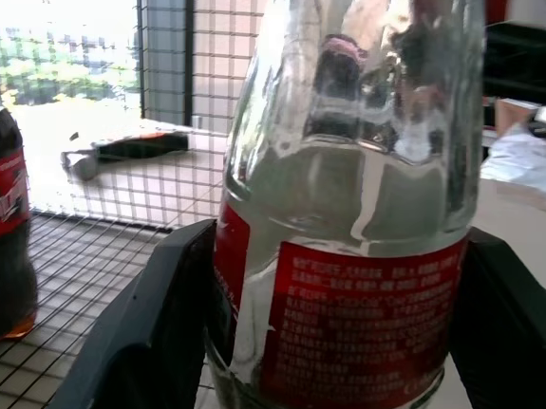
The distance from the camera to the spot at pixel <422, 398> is 7 centimetres.
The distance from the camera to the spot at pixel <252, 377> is 7 centimetres.
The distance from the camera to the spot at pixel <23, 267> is 19 centimetres.
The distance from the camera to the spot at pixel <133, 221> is 32 centimetres.
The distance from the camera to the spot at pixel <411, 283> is 6 centimetres.
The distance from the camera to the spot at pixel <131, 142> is 48 centimetres.
